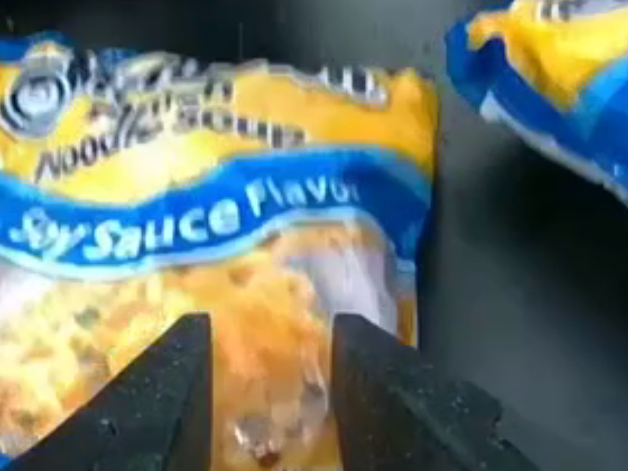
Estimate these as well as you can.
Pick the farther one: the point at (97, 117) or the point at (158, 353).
The point at (97, 117).
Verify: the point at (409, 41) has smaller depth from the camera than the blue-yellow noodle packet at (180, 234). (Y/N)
N.
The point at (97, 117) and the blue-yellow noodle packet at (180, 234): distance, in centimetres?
Around 4.0 cm.
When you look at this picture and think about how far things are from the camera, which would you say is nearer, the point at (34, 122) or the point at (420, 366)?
The point at (420, 366).
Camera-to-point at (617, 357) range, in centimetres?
Around 15.4 cm.
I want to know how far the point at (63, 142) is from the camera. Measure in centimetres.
Around 16.2 cm.
